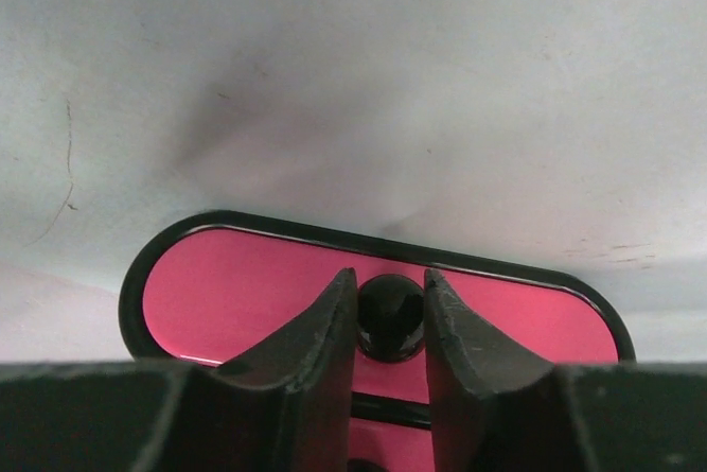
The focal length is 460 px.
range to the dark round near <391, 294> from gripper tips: 7mm
